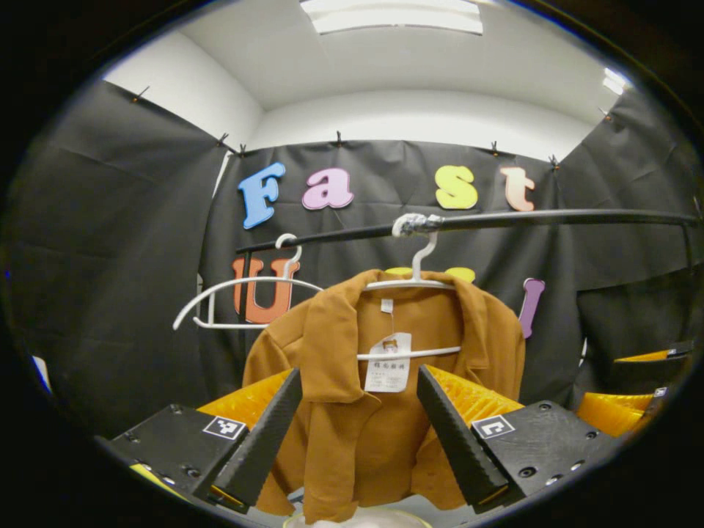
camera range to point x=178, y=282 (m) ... 0.754
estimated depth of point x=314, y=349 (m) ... 0.204
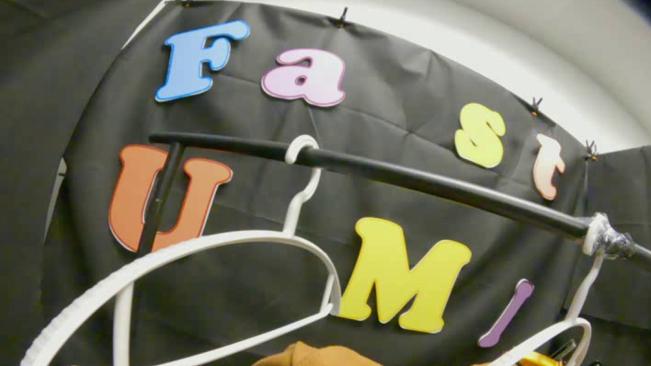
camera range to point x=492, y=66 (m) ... 0.911
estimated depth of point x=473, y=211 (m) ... 0.721
